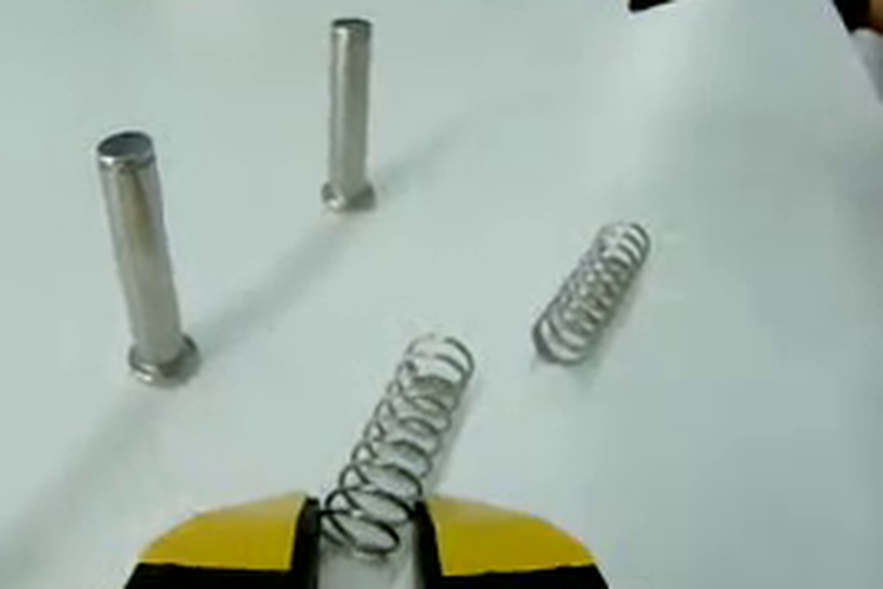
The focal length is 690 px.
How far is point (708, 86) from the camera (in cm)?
32.3
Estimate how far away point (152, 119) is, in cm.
27.2
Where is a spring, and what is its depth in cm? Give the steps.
Location: (394, 430)
Edge pixels: (365, 426), (441, 465)
Apparent size = √((441 − 365)² + (465 − 426)²) = 85 px
Actual size ≈ 1.8 cm
Depth = focal length × actual size / apparent size = 690 × 1.8 / 85 = 14.6 cm
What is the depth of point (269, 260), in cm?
19.5
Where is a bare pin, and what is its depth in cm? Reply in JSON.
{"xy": [142, 260], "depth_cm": 13.6}
